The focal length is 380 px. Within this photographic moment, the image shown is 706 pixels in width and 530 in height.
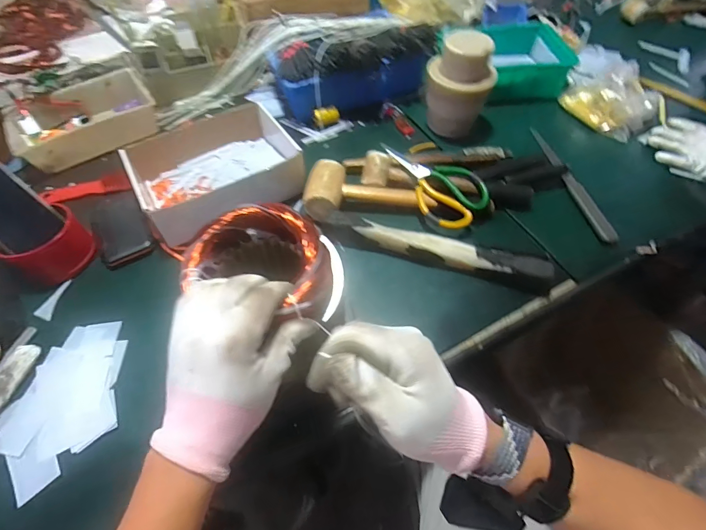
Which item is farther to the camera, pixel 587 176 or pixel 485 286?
pixel 587 176

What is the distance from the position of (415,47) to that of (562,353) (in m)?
0.859

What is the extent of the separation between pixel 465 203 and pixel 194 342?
440 millimetres

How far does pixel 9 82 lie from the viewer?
805 millimetres

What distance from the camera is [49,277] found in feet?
1.721

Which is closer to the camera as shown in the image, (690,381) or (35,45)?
(690,381)

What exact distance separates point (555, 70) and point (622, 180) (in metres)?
0.243

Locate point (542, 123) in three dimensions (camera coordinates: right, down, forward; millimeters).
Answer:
(394, -294, 787)

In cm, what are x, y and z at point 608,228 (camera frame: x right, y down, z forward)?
(38.1, -5.4, 56.6)

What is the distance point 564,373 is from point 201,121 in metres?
1.070

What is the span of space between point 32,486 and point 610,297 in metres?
1.089

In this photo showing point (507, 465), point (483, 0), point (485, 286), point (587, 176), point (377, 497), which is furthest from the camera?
point (377, 497)

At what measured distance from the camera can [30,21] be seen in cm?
107.2

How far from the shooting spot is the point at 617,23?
102.9cm

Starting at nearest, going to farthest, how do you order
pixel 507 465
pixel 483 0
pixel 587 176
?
pixel 507 465 < pixel 587 176 < pixel 483 0

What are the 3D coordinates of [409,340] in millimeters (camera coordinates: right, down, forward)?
(37, 49, 245)

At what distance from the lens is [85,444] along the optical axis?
0.418 meters

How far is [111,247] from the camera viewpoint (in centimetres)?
56.7

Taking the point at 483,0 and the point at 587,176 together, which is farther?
the point at 483,0

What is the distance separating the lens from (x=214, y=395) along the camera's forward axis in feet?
0.877

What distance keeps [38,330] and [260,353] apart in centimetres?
41.1

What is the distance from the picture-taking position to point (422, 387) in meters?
0.239

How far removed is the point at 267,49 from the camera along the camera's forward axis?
0.782 metres
